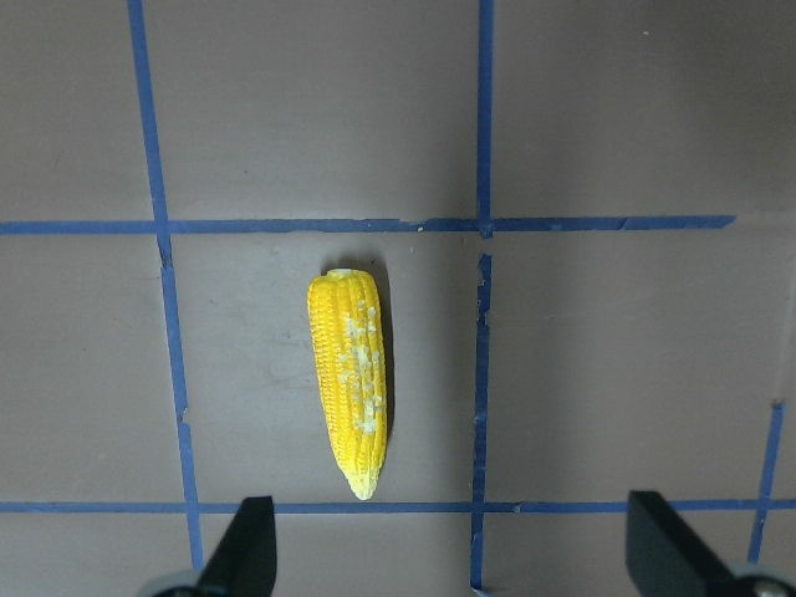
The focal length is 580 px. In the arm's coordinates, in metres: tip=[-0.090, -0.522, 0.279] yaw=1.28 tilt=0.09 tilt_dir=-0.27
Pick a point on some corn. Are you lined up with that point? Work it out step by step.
Corn: pixel (343, 310)
Spot straight below the gripper: (419, 298)
Offset right in the image ≈ -0.053 m
Offset up in the image ≈ 0.003 m
Image right, in the arm's axes = (cos(yaw), sin(yaw)) = (cos(1.28), sin(1.28)) = (0.287, 0.958)
Image up, in the arm's axes = (-sin(yaw), cos(yaw)) = (-0.958, 0.287)
Move = offset right × image right + offset up × image up = -0.053 × (0.287, 0.958) + 0.003 × (-0.958, 0.287) = (-0.018, -0.050) m
New position = tip + move = (-0.090, -0.522) + (-0.018, -0.050) = (-0.108, -0.572) m
Distance to move = √((-0.018)² + (-0.050)²) = 0.053 m
Lined up (within 0.02 m)? 0.053 ≥ 0.02, so no
